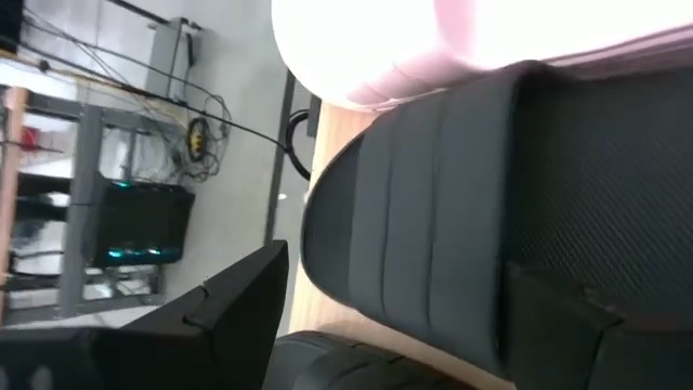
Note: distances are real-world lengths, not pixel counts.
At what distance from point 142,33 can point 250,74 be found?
4.936 feet

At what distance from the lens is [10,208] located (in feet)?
5.66

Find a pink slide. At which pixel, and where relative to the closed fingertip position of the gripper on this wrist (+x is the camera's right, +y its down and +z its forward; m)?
[367, 43], offset (-0.003, -0.083, 0.034)

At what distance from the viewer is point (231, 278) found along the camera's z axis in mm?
77

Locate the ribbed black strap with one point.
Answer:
(433, 270)

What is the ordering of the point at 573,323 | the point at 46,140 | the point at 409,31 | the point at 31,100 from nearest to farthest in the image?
the point at 573,323 → the point at 409,31 → the point at 31,100 → the point at 46,140

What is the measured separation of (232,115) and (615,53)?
6.670ft

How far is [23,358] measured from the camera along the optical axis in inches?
1.37

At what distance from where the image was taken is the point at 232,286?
0.07 metres

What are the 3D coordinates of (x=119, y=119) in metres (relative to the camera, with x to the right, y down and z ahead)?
(-1.396, -0.477, 2.110)

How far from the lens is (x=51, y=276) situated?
2122 millimetres

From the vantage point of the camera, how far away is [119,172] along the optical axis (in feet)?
7.42

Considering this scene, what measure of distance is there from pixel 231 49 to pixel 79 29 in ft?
10.09

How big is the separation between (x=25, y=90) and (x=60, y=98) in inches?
6.86

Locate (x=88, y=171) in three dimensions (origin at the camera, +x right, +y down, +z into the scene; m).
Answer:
(-1.454, -0.148, 1.930)

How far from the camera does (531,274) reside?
0.08 m

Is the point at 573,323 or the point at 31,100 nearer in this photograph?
the point at 573,323

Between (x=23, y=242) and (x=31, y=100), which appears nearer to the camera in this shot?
(x=31, y=100)

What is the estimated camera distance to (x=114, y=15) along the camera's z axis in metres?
3.17
